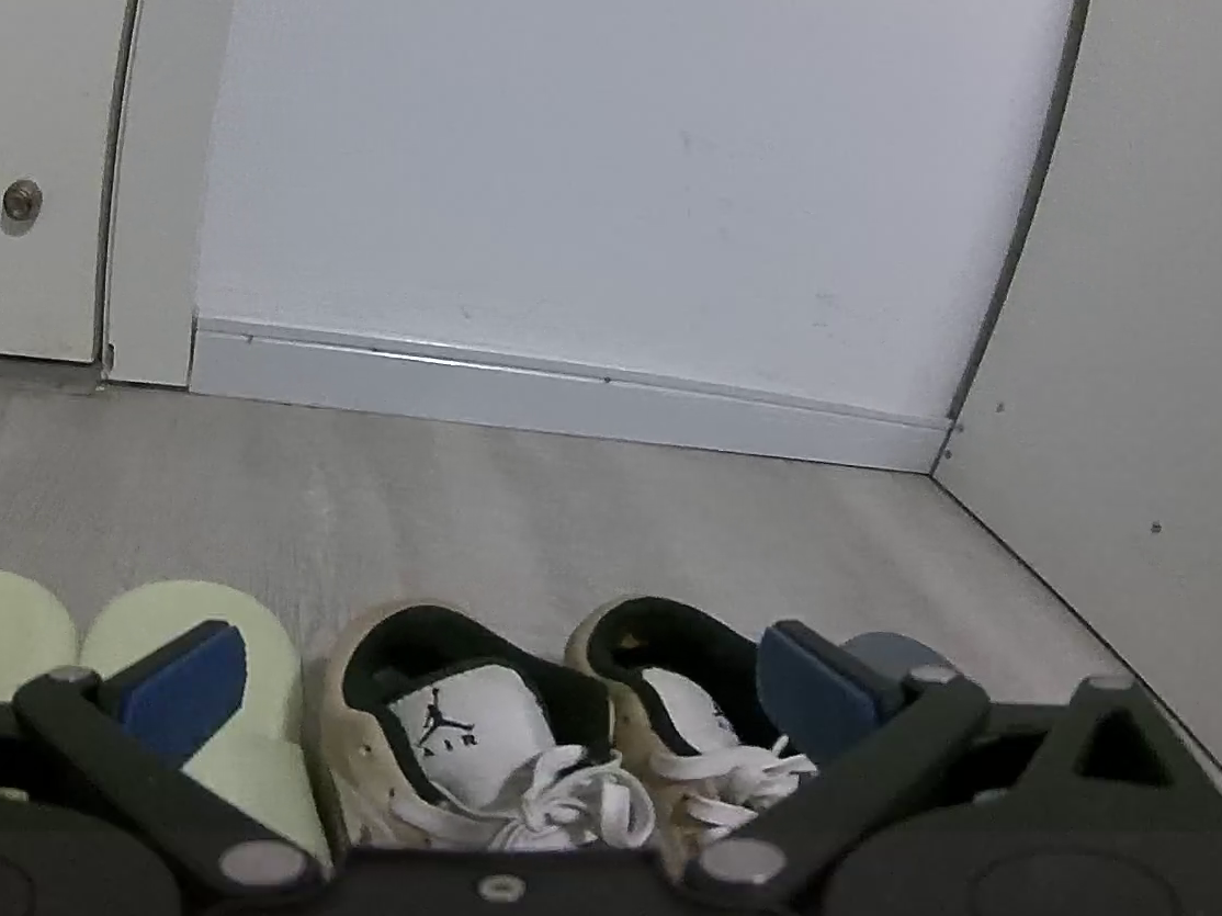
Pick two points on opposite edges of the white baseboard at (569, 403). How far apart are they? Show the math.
Actual size ≈ 5.6 cm
Opposite edges: (566, 433), (574, 364)
Size in the image = √((574 - 566)² + (433 - 364)²) = 69 px
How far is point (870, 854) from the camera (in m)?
0.056
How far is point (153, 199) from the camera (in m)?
0.501
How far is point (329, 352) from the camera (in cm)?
58.5
